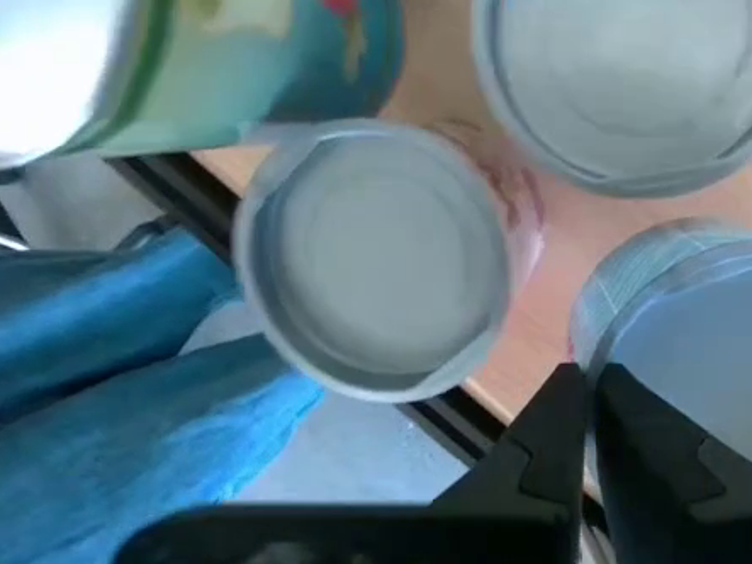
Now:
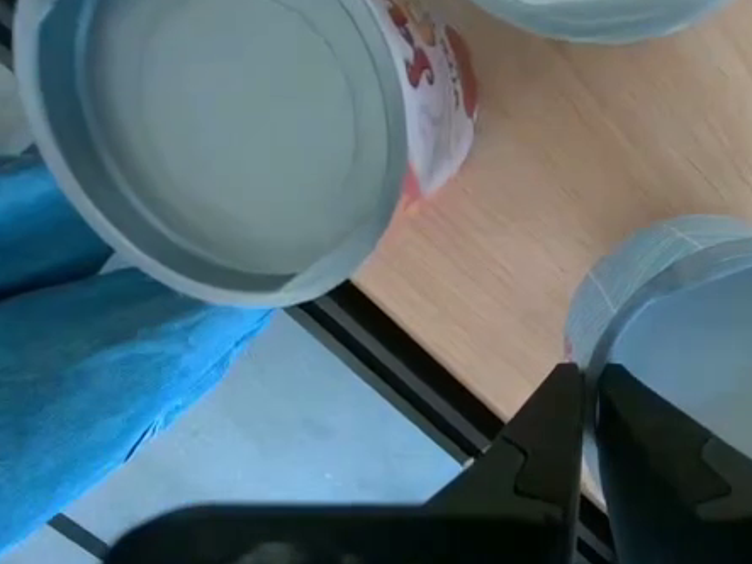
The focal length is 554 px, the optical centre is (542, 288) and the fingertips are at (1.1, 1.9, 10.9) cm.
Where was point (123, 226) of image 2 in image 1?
[300, 349]
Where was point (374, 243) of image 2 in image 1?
[489, 348]
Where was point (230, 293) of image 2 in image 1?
[378, 391]
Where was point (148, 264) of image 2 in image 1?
[317, 375]
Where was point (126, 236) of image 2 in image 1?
[303, 357]
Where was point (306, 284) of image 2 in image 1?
[438, 380]
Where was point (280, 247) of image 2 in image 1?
[416, 352]
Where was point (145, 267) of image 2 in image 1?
[314, 377]
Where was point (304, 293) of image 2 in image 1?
[436, 387]
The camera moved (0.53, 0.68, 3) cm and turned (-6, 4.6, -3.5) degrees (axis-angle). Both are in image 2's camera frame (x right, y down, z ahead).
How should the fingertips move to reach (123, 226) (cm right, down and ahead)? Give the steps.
Same point in image 1: (300, 349)
Lens distortion: small
With the camera's turn undone = (300, 349) rotated by (6, -4.6, 3.5) degrees = (245, 275)
Shift in x = 245 - 123 = 122 px
Pixels from centre = 245 - 542 = -297 px
Depth = (focal length · move right - pixels from centre · move ahead) / shift = (554 · 0.53 - (-297) · 3) / 122 = (293.62 - (-891)) / 122 = 1184.62 / 122 = 9.7 cm
Right of the camera = (x - centre x) · depth / focal length = (123 - 542) · 9.7 / 554 = -7.3 cm
Down from the camera = (y - centre y) · depth / focal length = (226 - 288) · 9.7 / 554 = -1.1 cm
From the fingertips = (right, down, depth) - fingertips = (-7.3, -1.1, 9.7) - (1.1, 1.9, 10.9) = (-8.4, -3.0, -1.2) cm
Between the fingers? no
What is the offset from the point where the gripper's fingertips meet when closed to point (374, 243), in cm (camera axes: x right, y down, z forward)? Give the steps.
Same point in image 1: (489, 348)
Lens distortion: small
With the camera's turn undone = (489, 348) rotated by (6, -4.6, 3.5) degrees = (442, 285)
Shift in x = 442 - 374 = 68 px
Pixels from centre = 442 - 542 = -100 px
Depth = (focal length · move right - pixels from centre · move ahead) / shift = (554 · 0.53 - (-100) · 3) / 68 = (293.62 - (-300)) / 68 = 593.62 / 68 = 8.7 cm
Right of the camera = (x - centre x) · depth / focal length = (374 - 542) · 8.7 / 554 = -2.6 cm
Down from the camera = (y - centre y) · depth / focal length = (243 - 288) · 8.7 / 554 = -0.7 cm
From the fingertips = (right, down, depth) - fingertips = (-2.6, -0.7, 8.7) - (1.1, 1.9, 10.9) = (-3.7, -2.6, -2.2) cm
Between the fingers? no
